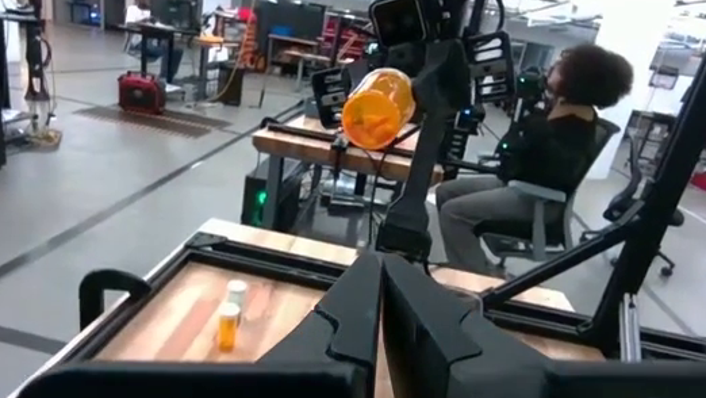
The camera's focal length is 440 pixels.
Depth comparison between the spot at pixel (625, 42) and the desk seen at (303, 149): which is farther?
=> The spot at pixel (625, 42).
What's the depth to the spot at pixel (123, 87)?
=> 5.18 metres.
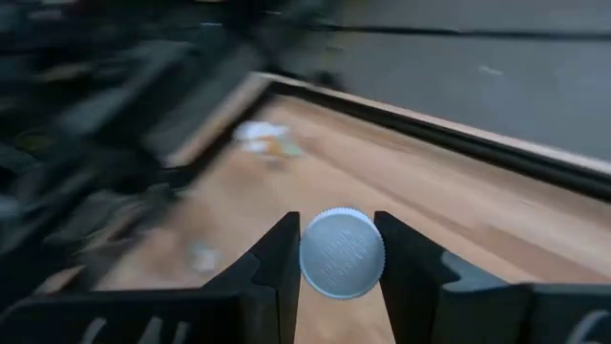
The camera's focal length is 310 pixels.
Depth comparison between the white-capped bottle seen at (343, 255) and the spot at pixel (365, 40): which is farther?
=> The spot at pixel (365, 40).
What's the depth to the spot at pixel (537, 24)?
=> 1.62 metres.
